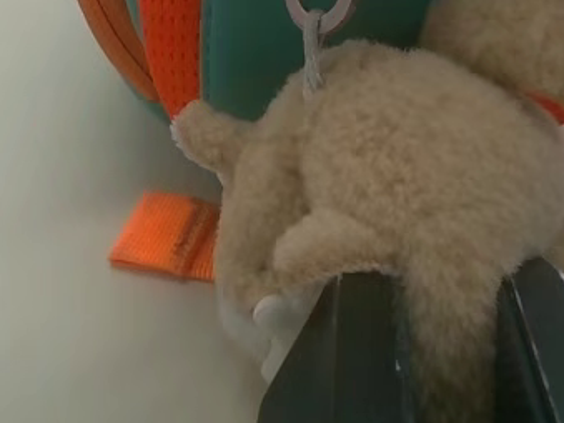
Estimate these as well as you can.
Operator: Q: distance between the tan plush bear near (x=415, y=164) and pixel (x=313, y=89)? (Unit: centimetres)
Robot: 2.3 cm
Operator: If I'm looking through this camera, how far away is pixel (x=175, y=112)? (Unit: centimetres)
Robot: 12.6 cm
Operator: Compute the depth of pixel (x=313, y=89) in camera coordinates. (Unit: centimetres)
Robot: 9.7 cm
